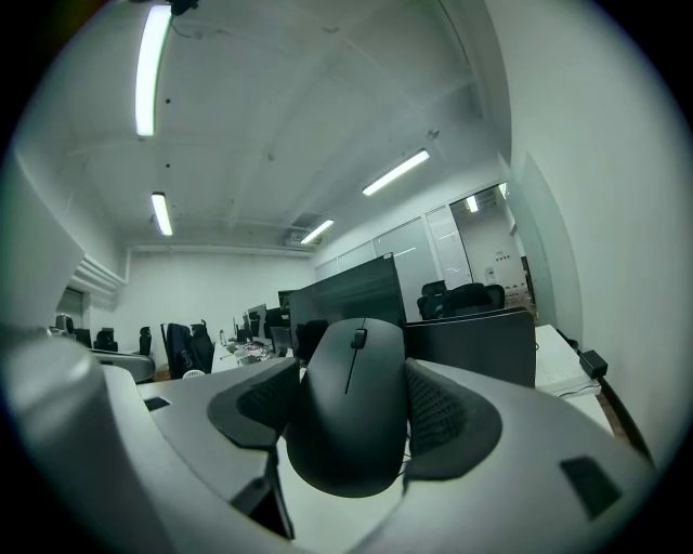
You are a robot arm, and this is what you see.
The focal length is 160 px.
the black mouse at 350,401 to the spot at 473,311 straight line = 1.6 m
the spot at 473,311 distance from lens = 1.2 m
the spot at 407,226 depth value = 3.5 m
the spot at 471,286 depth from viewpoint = 1.2 m
